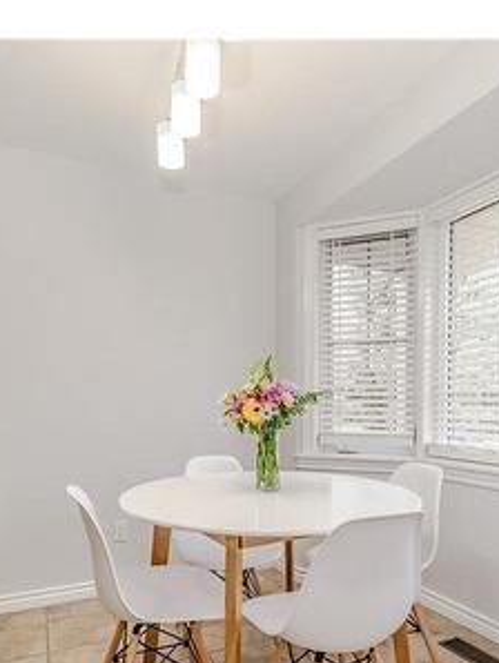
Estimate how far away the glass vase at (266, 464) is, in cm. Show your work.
Opposite edges: (268, 430), (268, 491)
Real size: about 23.9 cm
Apparent size = 491 - 430 = 61 px
Focal length: about 510 px
Depth = focal length * real size / apparent size = 510 * 23.9 / 61 = 199.8 cm
